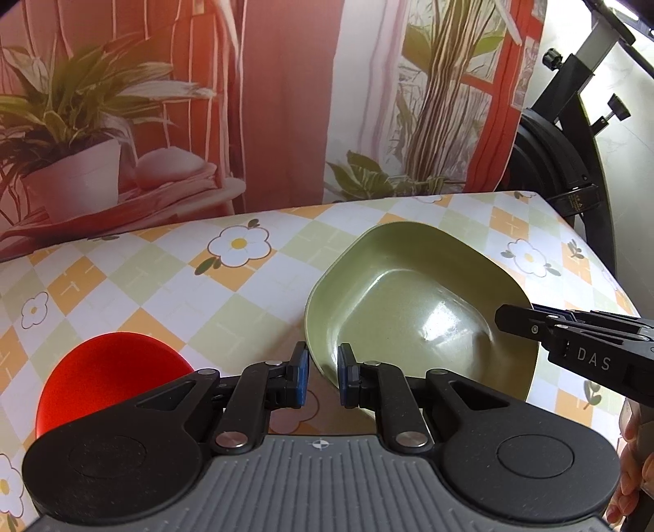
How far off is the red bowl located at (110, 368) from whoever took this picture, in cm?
14.6cm.
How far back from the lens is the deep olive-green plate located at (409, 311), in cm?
19.7cm.
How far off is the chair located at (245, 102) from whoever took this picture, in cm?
30.4cm.
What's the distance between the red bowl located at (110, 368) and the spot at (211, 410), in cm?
11.7cm.
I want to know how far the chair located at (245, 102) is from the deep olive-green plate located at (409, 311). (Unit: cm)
28.6cm.
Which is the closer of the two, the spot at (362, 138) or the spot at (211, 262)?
The spot at (211, 262).
